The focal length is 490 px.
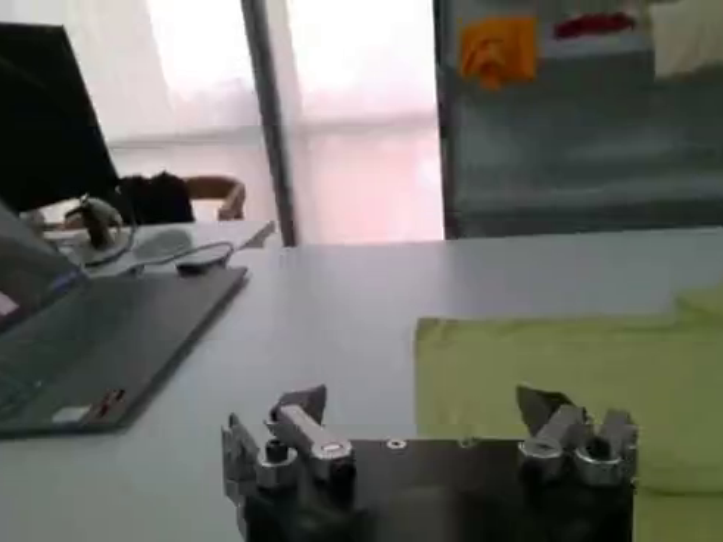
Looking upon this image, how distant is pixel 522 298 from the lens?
55.8 centimetres

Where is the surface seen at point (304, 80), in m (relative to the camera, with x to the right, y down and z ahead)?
(-0.212, -0.715, 1.846)

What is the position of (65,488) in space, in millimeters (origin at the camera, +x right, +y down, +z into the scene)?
(-214, 158, 363)

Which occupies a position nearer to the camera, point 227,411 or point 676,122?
point 227,411

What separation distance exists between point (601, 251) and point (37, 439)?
67.8 centimetres

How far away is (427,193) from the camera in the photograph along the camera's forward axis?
6.189 feet

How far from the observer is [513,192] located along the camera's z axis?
127.4 cm

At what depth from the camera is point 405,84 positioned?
5.773 ft

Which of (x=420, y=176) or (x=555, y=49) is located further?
(x=420, y=176)

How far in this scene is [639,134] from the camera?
4.829 ft

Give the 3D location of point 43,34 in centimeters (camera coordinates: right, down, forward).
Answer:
(-60.2, -44.9, 96.3)

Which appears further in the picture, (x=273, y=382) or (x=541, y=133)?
(x=541, y=133)

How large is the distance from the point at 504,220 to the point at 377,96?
66.0cm

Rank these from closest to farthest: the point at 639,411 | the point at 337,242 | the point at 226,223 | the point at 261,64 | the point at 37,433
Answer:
the point at 639,411, the point at 37,433, the point at 226,223, the point at 261,64, the point at 337,242

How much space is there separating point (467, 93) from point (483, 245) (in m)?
0.96

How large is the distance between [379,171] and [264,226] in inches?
39.07

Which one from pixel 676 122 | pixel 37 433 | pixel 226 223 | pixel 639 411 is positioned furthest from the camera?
pixel 676 122

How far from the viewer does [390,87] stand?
177.8cm

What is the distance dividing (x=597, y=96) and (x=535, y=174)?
32.9 cm

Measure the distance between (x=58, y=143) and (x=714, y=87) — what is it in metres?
1.72

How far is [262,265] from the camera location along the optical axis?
0.77 m

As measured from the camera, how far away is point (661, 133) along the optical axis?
4.783 feet

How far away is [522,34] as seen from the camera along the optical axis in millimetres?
1120
